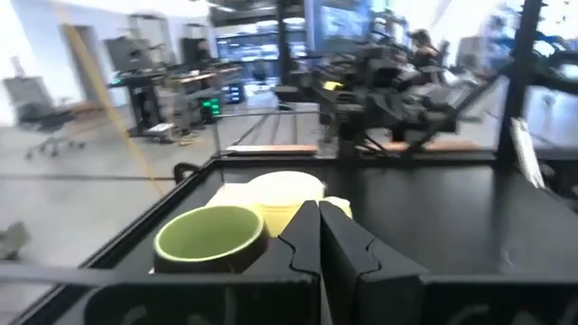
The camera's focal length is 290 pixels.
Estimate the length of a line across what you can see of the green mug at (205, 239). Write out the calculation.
True span ≈ 8.7 cm
Edges: (154, 240), (268, 238)
Apparent span = √((268 − 154)² + (240 − 238)²) = 114 px
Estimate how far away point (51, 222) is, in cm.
233.1
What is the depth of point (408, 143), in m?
0.736
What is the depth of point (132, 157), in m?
3.665
